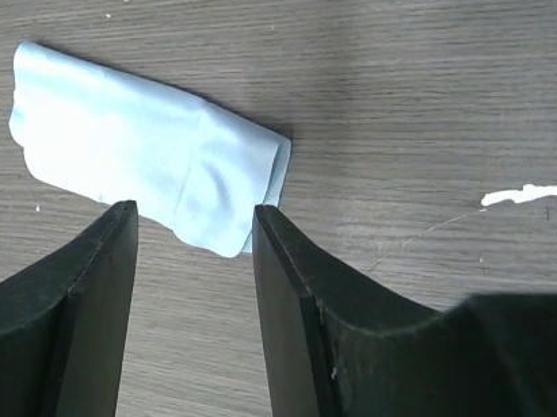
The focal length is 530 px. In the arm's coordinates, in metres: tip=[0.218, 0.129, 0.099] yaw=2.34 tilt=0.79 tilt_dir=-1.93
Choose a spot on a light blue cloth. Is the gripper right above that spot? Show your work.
Light blue cloth: at (107, 136)
Spot straight below the gripper: (274, 162)
Offset right in the picture ≈ -0.085 m
Offset up in the picture ≈ 0.006 m
Picture right, in the arm's axes = (cos(yaw), sin(yaw)) = (cos(2.34), sin(2.34)) = (-0.696, 0.718)
Picture up, in the arm's axes = (-sin(yaw), cos(yaw)) = (-0.718, -0.696)
Move = offset right · picture right + offset up · picture up = -0.085 · (-0.696, 0.718) + 0.006 · (-0.718, -0.696) = (0.055, -0.065) m
Target = tip + move = (0.218, 0.129) + (0.055, -0.065) = (0.273, 0.064) m
Distance to move = √(0.055² + (-0.065)²) = 0.085 m
Lined up (within 0.02 m)? 0.085 ≥ 0.02, so no
